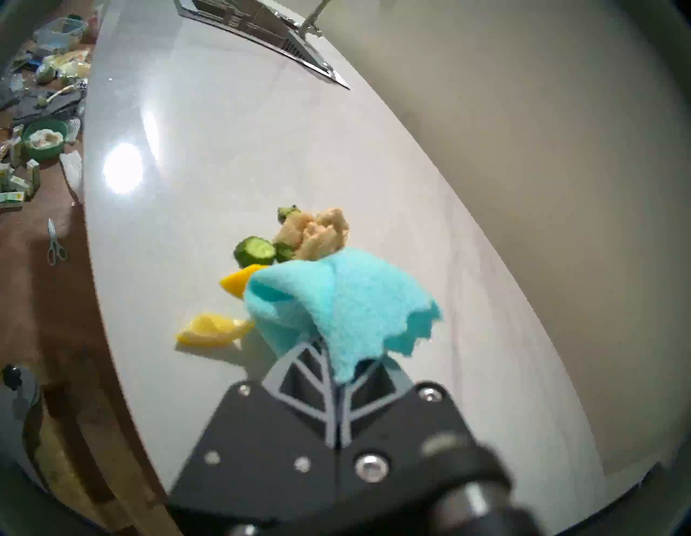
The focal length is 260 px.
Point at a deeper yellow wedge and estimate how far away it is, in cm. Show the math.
Position in the image: (233, 283)
Endpoints: (228, 292), (252, 264)
Apparent size = √((252 - 228)² + (292 - 264)²) = 37 px
Physical size ≈ 2.2 cm
Depth = focal length × physical size / apparent size = 260 × 2.2 / 37 = 15.5 cm
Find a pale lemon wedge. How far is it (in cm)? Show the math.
Position in the image: (209, 330)
Endpoints: (184, 329), (249, 330)
Apparent size = √((249 - 184)² + (330 - 329)²) = 65 px
Physical size ≈ 3.4 cm
Depth = focal length × physical size / apparent size = 260 × 3.4 / 65 = 13.6 cm
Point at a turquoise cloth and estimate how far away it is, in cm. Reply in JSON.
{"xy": [351, 298], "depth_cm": 8.8}
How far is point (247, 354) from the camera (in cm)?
14.5
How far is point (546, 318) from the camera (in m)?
0.807
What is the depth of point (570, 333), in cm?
76.6
